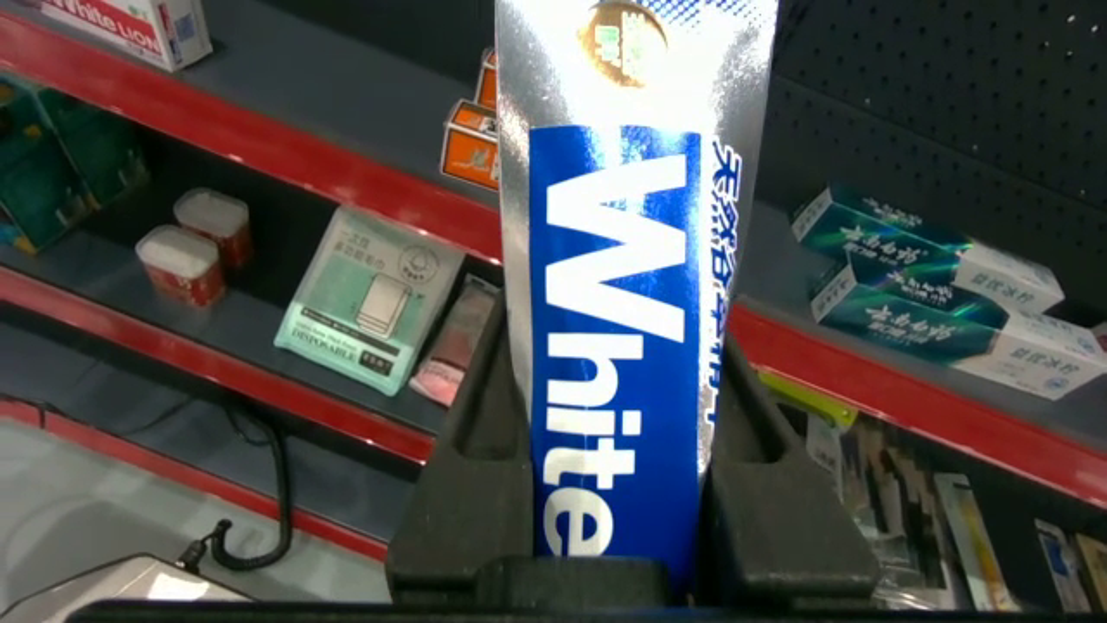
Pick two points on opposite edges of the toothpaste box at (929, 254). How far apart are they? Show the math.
Physical size ≈ 22.3 cm
Edges: (802, 209), (1059, 301)
Size in the image = sqrt((1059 - 802)^2 + (301 - 209)^2) = 273 px
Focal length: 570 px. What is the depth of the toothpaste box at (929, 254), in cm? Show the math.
Depth = focal length * physical size / size in the image = 570 * 22.3 / 273 = 46.6 cm
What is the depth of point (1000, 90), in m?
0.55
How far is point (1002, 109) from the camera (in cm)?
56.0
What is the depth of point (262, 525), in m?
1.04
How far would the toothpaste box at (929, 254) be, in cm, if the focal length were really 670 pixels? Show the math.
Depth = focal length * physical size / size in the image = 670 * 22.3 / 273 = 54.7 cm
